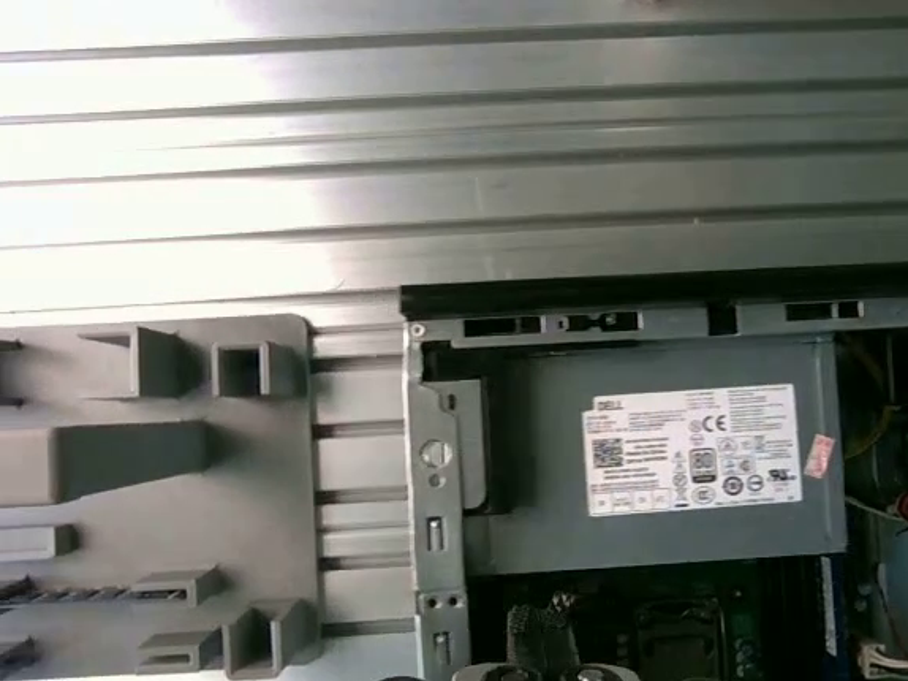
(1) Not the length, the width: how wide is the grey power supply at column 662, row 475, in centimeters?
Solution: 7.9 cm
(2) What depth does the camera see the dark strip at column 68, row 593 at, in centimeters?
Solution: Depth: 35.7 cm.
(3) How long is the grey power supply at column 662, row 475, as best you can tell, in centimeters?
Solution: I'd guess 12.5 cm.
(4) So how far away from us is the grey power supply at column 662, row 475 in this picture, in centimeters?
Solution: Roughly 22.4 cm from the viewpoint.
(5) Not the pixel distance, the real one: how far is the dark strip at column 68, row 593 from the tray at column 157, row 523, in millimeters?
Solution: Best guess: 61 mm.
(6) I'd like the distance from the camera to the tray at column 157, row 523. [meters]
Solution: Roughly 0.366 m from the viewpoint.
